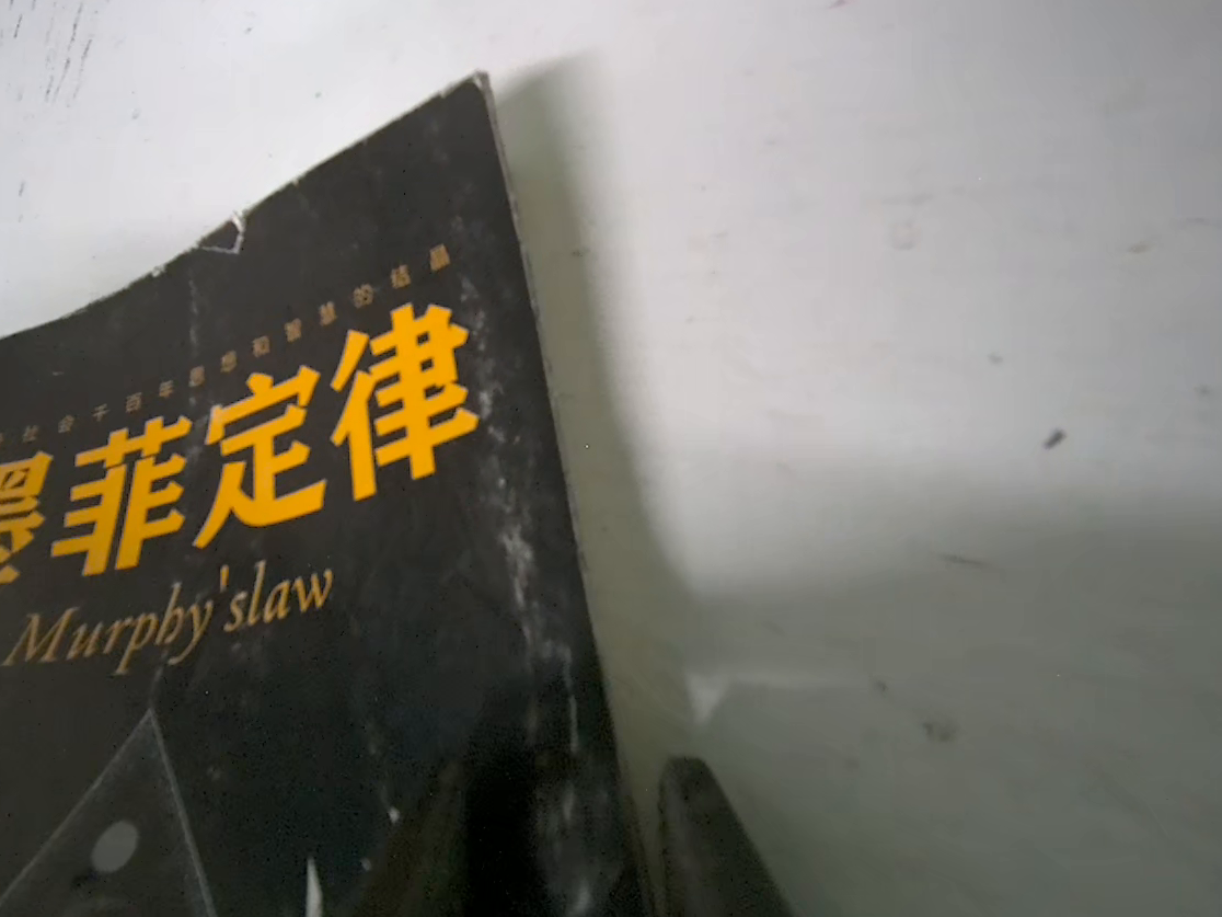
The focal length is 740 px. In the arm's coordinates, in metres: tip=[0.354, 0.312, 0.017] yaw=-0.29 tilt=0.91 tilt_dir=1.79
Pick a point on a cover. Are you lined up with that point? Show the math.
Cover: at (173, 637)
Spot straight below the gripper: (549, 798)
Offset right in the picture ~ -0.078 m
Offset up in the picture ~ 0.017 m
Picture right, in the arm's axes = (cos(yaw), sin(yaw)) = (cos(-0.29), sin(-0.29)) = (0.958, -0.286)
Picture up, in the arm's axes = (-sin(yaw), cos(yaw)) = (0.286, 0.958)
Move = offset right * picture right + offset up * picture up = -0.078 * (0.958, -0.286) + 0.017 * (0.286, 0.958) = (-0.070, 0.039) m
Goal = tip + move = (0.354, 0.312) + (-0.070, 0.039) = (0.284, 0.351) m
Length of the move = sqrt((-0.070)**2 + 0.039**2) = 0.080 m
Lined up (within 0.02 m)? 0.080 >= 0.02, so no
